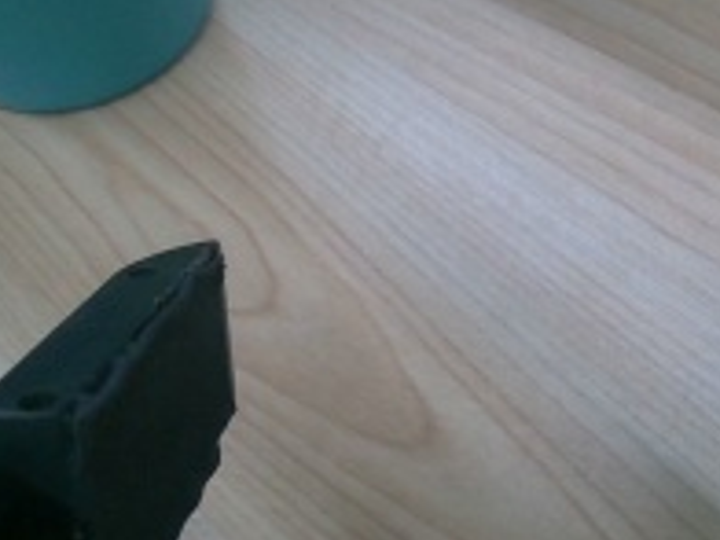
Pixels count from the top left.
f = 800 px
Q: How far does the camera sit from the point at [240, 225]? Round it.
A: Approx. 15cm.
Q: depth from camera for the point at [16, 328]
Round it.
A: Approx. 15cm.
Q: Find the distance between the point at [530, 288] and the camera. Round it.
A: Approx. 14cm.
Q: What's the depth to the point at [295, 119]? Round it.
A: Approx. 16cm.
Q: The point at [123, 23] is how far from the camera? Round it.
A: Approx. 16cm.
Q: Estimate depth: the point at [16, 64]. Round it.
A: Approx. 16cm.
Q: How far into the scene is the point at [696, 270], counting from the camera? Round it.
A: Approx. 14cm.
